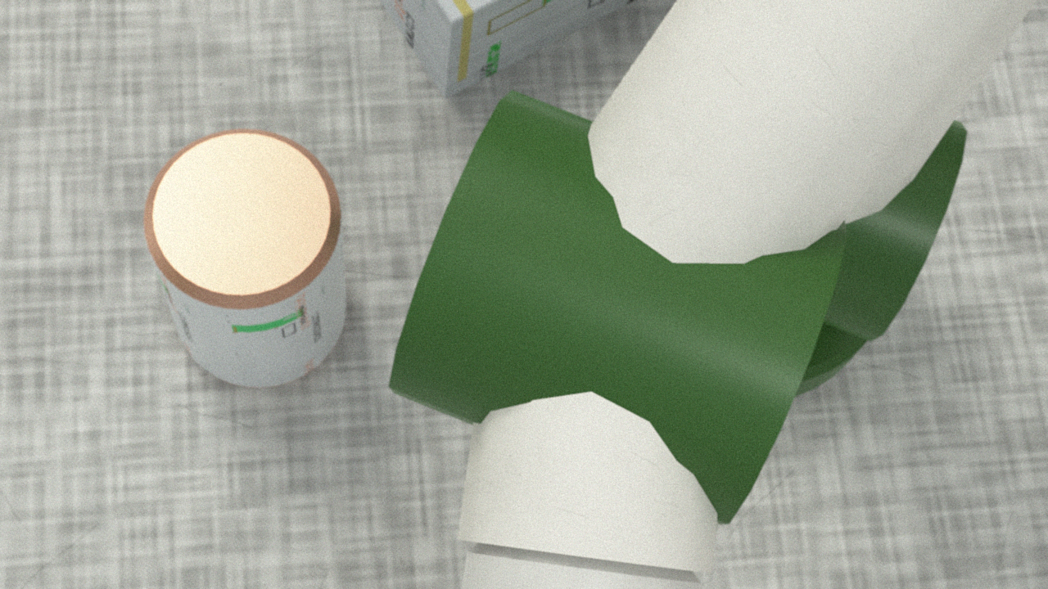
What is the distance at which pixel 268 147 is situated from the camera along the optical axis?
2.029 feet

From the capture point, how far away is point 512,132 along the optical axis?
42.7cm

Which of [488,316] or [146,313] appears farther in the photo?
[146,313]

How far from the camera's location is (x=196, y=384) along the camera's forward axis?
2.287 ft

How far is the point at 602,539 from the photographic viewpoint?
1.353ft

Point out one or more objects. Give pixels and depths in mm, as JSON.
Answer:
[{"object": "can", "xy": [250, 255], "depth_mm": 603}]

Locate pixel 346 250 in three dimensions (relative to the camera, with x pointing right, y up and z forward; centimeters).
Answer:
(-8.0, 2.0, 72.4)

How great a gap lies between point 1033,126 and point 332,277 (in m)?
0.360

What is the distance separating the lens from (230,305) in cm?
59.9

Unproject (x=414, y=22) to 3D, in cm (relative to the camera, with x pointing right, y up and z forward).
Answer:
(-5.0, 12.4, 73.6)

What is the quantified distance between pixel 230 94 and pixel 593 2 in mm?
174

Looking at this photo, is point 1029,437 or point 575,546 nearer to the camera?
point 575,546

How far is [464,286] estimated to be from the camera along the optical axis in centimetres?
41.4

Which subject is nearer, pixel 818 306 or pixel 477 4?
pixel 818 306

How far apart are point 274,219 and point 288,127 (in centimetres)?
14.4

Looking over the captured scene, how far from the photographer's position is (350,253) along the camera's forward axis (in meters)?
0.724

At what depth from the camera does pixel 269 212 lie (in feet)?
1.999

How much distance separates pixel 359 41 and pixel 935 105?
12.70 inches
